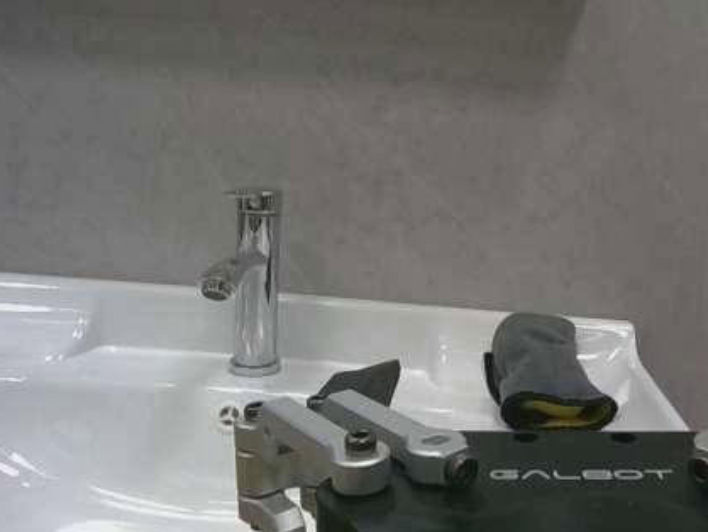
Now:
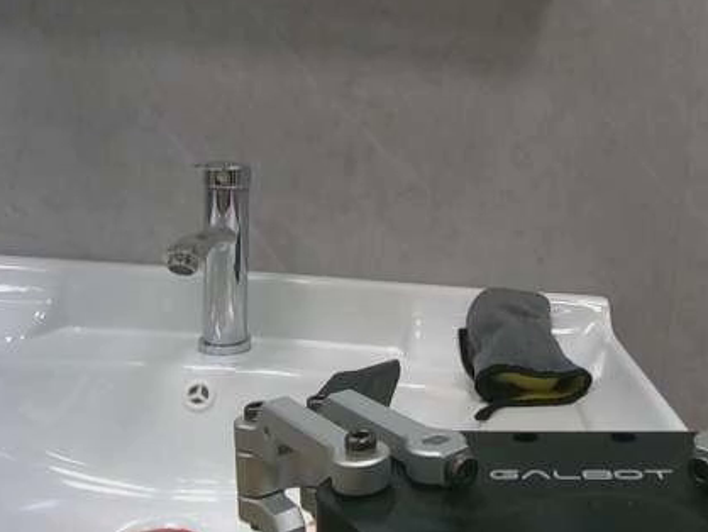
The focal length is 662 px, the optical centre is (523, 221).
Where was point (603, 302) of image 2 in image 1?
[629, 327]
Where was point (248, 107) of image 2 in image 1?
[279, 132]
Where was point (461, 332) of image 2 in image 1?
[487, 357]
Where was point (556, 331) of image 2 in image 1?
[581, 356]
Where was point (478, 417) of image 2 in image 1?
hidden
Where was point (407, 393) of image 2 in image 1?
[433, 416]
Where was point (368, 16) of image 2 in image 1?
[397, 42]
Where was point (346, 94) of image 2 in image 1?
[375, 119]
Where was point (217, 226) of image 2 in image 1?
[249, 250]
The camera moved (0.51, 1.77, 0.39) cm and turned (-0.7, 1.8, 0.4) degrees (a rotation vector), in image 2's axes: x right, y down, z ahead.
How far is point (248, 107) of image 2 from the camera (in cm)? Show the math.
In image 1: (279, 132)
Lens distortion: small
Corrected for the turn = (279, 132) rotated by (0.7, -1.8, -0.4) degrees = (254, 124)
Parallax in y = 124 − 107 = 17 px
Pixels from centre = 124 − 221 = -97 px
Depth = (focal length × move down − pixels from centre × move ahead) / parallax = (662 × 1.77 − (-97) × 0.39) / 17 = (1171.74 − (-37.83)) / 17 = 1209.57 / 17 = 71.2 cm
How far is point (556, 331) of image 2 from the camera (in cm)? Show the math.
In image 1: (581, 356)
Lens distortion: small
Corrected for the turn = (581, 356) rotated by (0.7, -1.8, -0.4) degrees = (561, 347)
Parallax in y = 347 − 331 = 16 px
Pixels from centre = 347 − 221 = 126 px
Depth = (focal length × move down − pixels from centre × move ahead) / parallax = (662 × 1.77 − 126 × 0.39) / 16 = (1171.74 − 49.14) / 16 = 1122.6 / 16 = 70.2 cm
